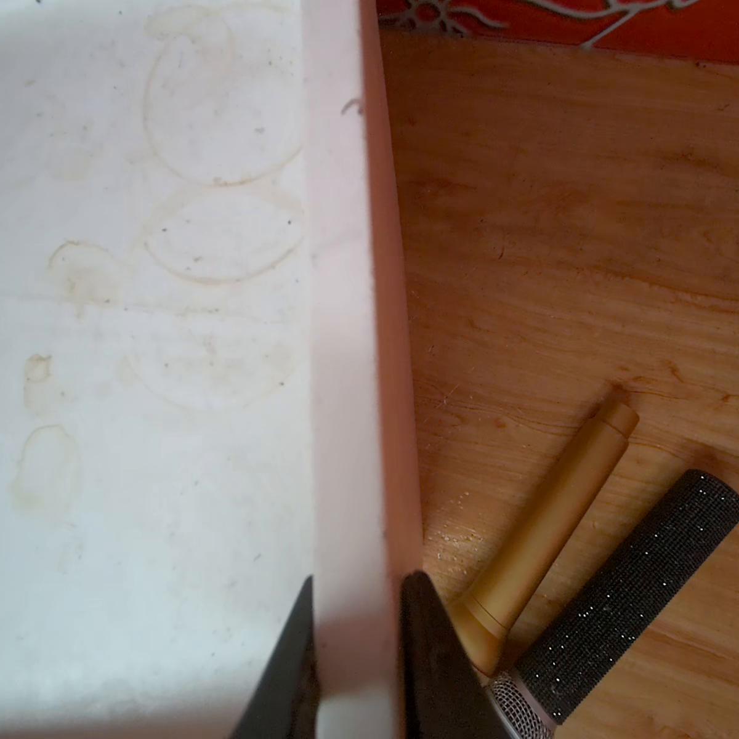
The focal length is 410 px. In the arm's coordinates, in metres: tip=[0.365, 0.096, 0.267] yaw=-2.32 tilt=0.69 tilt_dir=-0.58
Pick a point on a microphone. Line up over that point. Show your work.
Microphone: at (689, 521)
Where the gripper would land: (370, 598)
Error right in the image ≈ 0.185 m
Error up in the image ≈ -0.007 m, after correcting for the viewing angle (in raw pixels, the point is above the landing spot)
Image right, in the arm's axes = (cos(yaw), sin(yaw)) = (cos(-2.32), sin(-2.32)) = (-0.681, -0.732)
Image up, in the arm's axes = (-sin(yaw), cos(yaw)) = (0.732, -0.681)
Move = error right · image right + error up · image up = 0.185 · (-0.681, -0.732) + (-0.007) · (0.732, -0.681) = (-0.131, -0.131) m
Target = tip + move = (0.365, 0.096) + (-0.131, -0.131) = (0.234, -0.035) m
Distance to move = √((-0.131)² + (-0.131)²) = 0.185 m
Lined up before the move (within 0.02 m)? 0.185 ≥ 0.02, so no
